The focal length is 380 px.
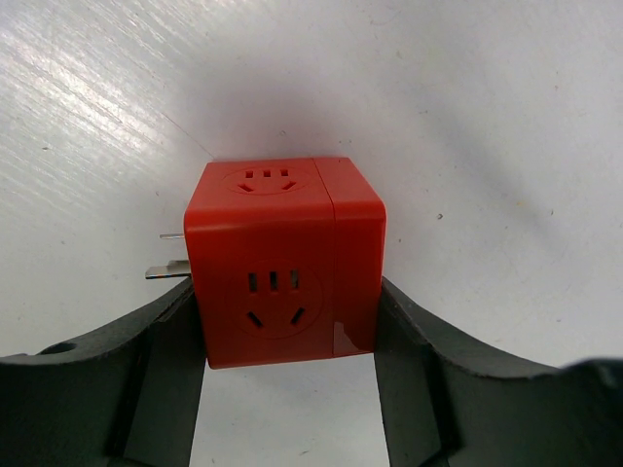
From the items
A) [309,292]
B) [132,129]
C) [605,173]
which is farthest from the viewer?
[605,173]

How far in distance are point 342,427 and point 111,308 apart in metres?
0.160

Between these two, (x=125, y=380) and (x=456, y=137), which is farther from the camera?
(x=456, y=137)

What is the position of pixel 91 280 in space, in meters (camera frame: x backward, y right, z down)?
(-0.169, -0.098, 0.020)

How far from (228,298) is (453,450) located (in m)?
0.071

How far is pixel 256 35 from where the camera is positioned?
138mm

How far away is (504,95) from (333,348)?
131mm

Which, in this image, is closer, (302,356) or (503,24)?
(302,356)

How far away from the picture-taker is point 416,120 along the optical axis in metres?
0.163

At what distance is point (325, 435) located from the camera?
0.246 m

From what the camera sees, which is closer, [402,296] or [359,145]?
[402,296]

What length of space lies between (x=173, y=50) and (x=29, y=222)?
91 millimetres

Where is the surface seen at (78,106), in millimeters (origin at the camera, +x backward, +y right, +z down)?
(-138, -85, -47)

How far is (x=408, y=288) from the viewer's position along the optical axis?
0.203m

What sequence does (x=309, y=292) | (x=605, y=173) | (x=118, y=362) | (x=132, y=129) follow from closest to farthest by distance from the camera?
(x=118, y=362) → (x=309, y=292) → (x=132, y=129) → (x=605, y=173)

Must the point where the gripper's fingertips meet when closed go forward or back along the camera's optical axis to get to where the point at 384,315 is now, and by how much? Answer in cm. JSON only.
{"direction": "back", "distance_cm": 3.0}

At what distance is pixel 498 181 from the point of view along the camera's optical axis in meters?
0.183

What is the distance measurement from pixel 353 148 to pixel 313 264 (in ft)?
0.231

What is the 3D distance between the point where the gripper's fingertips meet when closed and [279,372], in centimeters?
8.8

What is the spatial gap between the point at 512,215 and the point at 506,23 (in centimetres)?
9.0

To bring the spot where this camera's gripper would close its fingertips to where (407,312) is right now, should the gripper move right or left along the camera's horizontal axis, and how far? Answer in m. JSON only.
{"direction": "right", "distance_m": 0.032}

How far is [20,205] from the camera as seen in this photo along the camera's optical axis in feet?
0.491

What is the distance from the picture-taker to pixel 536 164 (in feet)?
0.600

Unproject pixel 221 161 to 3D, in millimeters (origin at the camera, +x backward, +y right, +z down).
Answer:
(-156, -36, -31)

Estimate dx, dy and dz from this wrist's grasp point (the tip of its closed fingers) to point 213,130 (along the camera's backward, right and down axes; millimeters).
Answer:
(-1, -32, -59)

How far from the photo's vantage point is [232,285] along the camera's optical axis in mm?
113

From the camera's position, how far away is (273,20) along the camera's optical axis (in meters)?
0.137
